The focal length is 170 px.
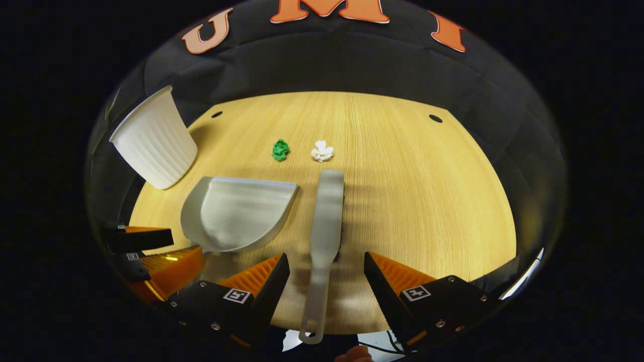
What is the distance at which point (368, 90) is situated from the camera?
486 millimetres

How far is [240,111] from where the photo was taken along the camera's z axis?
17.91 inches

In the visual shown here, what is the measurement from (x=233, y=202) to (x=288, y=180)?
0.107 m

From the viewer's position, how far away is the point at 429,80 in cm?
38.0

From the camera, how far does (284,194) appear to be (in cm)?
24.6

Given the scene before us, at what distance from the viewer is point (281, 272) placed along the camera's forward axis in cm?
11.4

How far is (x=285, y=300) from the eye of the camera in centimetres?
15.0

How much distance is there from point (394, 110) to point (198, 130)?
2.188 feet

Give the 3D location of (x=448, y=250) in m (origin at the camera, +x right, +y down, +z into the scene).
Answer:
(0.193, 0.114, 0.170)

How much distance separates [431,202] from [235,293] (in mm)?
282

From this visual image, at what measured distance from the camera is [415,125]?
353mm

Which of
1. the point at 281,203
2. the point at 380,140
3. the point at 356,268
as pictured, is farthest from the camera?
the point at 380,140

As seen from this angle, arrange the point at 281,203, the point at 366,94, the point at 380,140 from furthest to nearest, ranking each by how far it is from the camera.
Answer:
1. the point at 366,94
2. the point at 380,140
3. the point at 281,203

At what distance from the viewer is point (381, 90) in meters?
0.474

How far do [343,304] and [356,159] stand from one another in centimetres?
26.3

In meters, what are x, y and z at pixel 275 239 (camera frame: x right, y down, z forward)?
(-0.065, 0.085, 0.204)

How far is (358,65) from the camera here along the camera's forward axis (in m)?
0.393

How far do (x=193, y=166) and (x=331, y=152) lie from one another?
13.78 inches

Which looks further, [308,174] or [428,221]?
[308,174]

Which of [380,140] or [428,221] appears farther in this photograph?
[380,140]

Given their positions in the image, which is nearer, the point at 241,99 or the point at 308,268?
the point at 308,268

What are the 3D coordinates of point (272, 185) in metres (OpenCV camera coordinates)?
(-0.080, 0.001, 0.248)

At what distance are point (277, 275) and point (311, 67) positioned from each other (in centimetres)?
63.3
